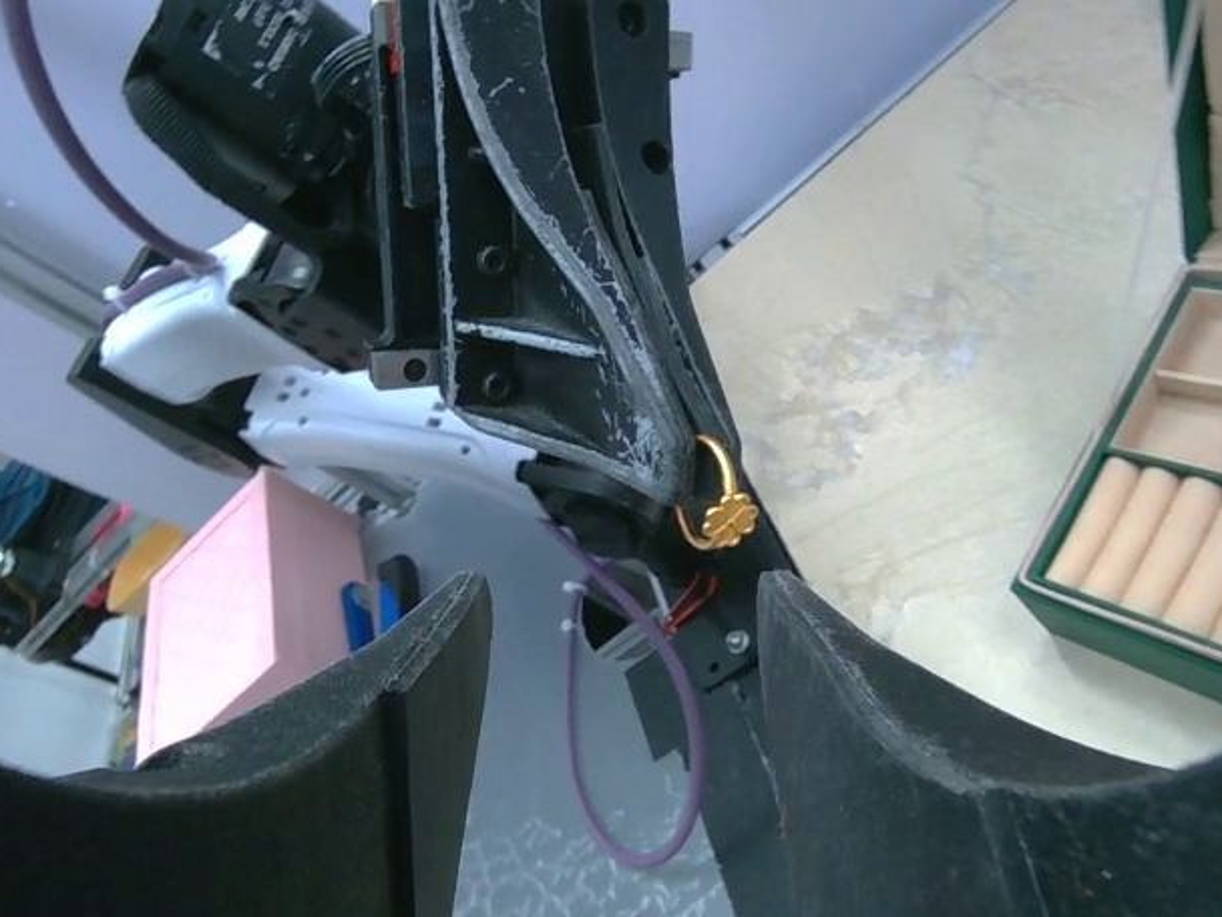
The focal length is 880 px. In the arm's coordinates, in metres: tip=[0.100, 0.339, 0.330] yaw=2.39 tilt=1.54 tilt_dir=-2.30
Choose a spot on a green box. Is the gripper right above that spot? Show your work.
Green box: at (1208, 668)
Where the gripper would land: (1111, 894)
Error right in the picture ≈ 0.066 m
Error up in the picture ≈ 0.061 m
Picture right, in the arm's axes = (cos(yaw), sin(yaw)) = (cos(2.39), sin(2.39)) = (-0.731, 0.683)
Picture up, in the arm's axes = (-sin(yaw), cos(yaw)) = (-0.683, -0.731)
Move = error right * picture right + error up * picture up = 0.066 * (-0.731, 0.683) + 0.061 * (-0.683, -0.731) = (-0.090, 0.000) m
Goal = tip + move = (0.100, 0.339) + (-0.090, 0.000) = (0.010, 0.339) m
Length of the move = sqrt((-0.090)^2 + 0.000^2) = 0.090 m
Lined up (within 0.02 m)? 0.090 >= 0.02, so no
